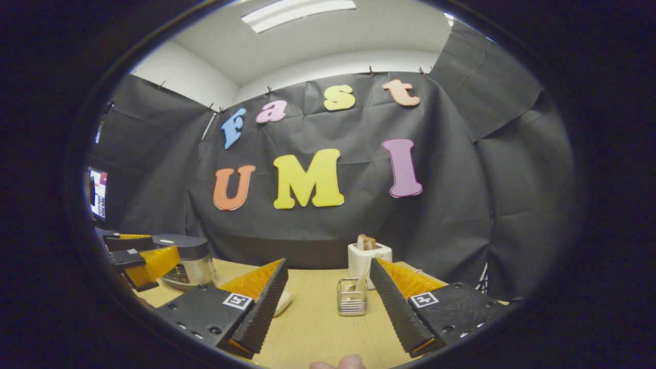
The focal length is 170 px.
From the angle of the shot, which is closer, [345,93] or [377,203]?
[377,203]

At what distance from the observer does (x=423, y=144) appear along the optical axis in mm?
670

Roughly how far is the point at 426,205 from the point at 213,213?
1175 millimetres

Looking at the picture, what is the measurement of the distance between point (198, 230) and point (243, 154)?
0.68 m

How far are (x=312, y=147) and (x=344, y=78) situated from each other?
0.70 m

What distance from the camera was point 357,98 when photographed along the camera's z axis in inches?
33.05

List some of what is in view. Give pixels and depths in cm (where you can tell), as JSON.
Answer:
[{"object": "toaster", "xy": [365, 259], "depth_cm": 47.0}, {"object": "rice cooker", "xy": [185, 261]}, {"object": "chopstick holder", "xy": [352, 297]}]

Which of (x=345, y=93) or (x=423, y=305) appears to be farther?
(x=345, y=93)

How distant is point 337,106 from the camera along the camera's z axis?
33.84 inches

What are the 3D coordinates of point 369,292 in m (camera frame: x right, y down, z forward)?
(0.143, 0.342, 0.458)

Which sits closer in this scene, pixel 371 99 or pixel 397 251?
pixel 397 251

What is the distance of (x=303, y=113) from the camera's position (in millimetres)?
905

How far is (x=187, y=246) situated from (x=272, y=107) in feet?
3.61

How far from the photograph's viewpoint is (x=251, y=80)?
1.76m

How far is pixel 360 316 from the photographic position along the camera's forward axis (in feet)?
1.04

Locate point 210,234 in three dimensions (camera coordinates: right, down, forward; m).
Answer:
(-0.730, 0.248, 0.874)

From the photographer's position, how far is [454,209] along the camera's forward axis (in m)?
0.61

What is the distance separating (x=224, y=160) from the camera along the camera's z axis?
97.6 cm
